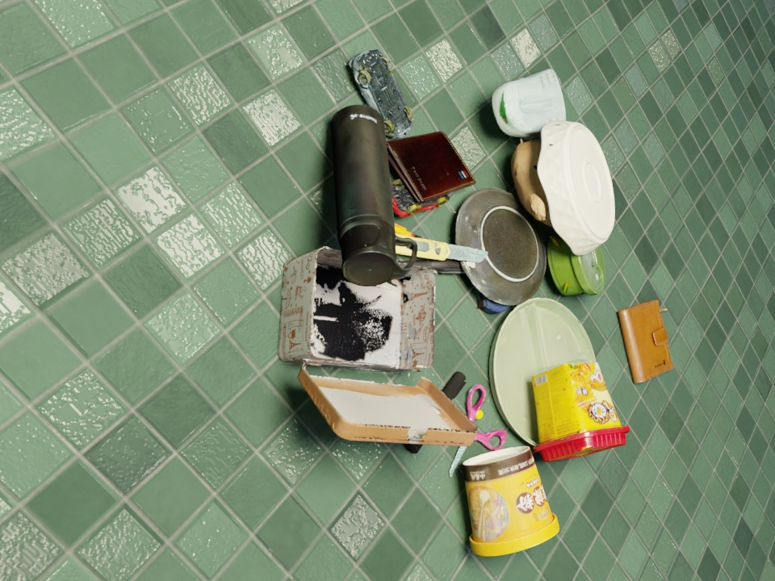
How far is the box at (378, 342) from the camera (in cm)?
85.8
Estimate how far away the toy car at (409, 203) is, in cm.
100.8
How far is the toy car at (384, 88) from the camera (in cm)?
99.6
